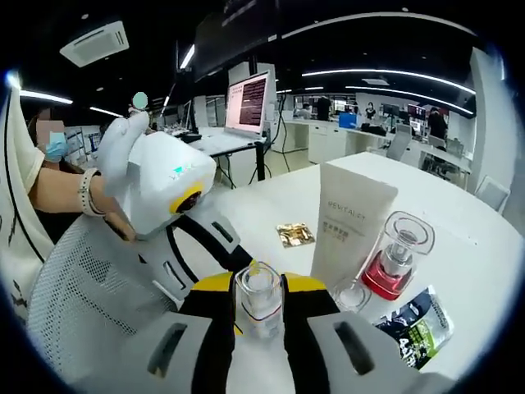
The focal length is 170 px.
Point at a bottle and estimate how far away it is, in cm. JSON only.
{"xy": [389, 263], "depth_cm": 8.5}
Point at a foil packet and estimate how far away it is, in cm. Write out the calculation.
Pixel: (296, 234)
Opposite edges: (279, 237), (310, 231)
Size in the image = sqrt((310 - 279)^2 + (237 - 231)^2) = 32 px
Physical size: about 6.4 cm
Distance from the camera = focal length * physical size / size in the image = 170 * 6.4 / 32 = 34.0 cm
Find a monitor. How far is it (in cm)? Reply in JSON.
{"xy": [247, 94], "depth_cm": 57.4}
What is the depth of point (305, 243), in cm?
30.7
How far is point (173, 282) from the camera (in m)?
0.117
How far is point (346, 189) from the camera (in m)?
0.107
